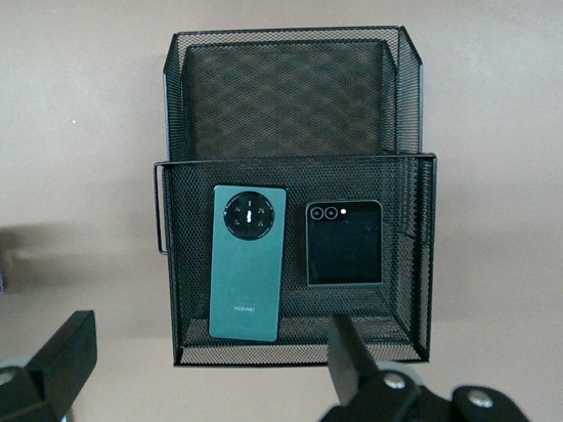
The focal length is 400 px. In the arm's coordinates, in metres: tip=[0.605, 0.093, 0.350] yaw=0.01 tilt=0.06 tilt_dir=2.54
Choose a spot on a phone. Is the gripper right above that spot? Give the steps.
Phone: pixel (250, 213)
Spot straight below the gripper: (238, 222)
Error right in the image ≈ 0.010 m
Error up in the image ≈ 0.009 m
Image right, in the arm's axes = (cos(yaw), sin(yaw)) = (cos(0.01), sin(0.01)) = (1.000, 0.010)
Image up, in the arm's axes = (-sin(yaw), cos(yaw)) = (-0.010, 1.000)
Move = error right * image right + error up * image up = 0.010 * (1.000, 0.010) + 0.009 * (-0.010, 1.000) = (0.010, 0.009) m
Target = tip + move = (0.605, 0.093) + (0.010, 0.009) = (0.615, 0.102) m
Distance to move = sqrt(0.010^2 + 0.009^2) = 0.013 m
Lined up (within 0.02 m)? 0.013 < 0.02, so yes
